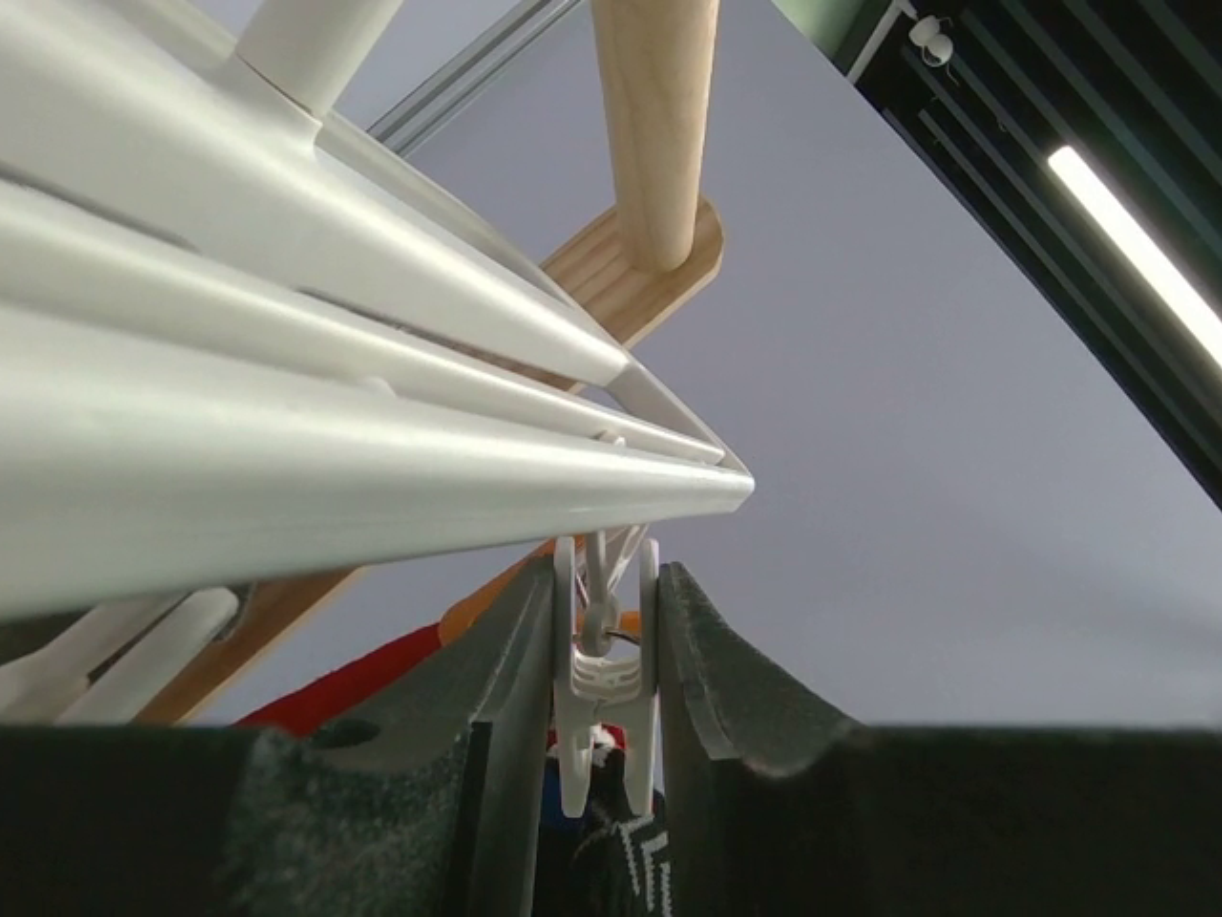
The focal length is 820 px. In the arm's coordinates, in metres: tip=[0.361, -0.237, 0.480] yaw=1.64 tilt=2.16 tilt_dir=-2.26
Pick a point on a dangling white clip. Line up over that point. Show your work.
Dangling white clip: pixel (604, 669)
Spot straight below the gripper: (605, 572)
Offset right in the picture ≈ 0.012 m
Offset up in the picture ≈ -0.009 m
Picture right, in the arm's axes = (cos(yaw), sin(yaw)) = (cos(1.64), sin(1.64)) = (-0.069, 0.998)
Picture up, in the arm's axes = (-sin(yaw), cos(yaw)) = (-0.998, -0.069)
Move = offset right × picture right + offset up × picture up = 0.012 × (-0.069, 0.998) + (-0.009) × (-0.998, -0.069) = (0.008, 0.013) m
New position = tip + move = (0.361, -0.237) + (0.008, 0.013) = (0.369, -0.224) m
Distance to move = √(0.008² + 0.013²) = 0.015 m
Lined up to begin with (within 0.02 m)? 0.015 < 0.02, so yes
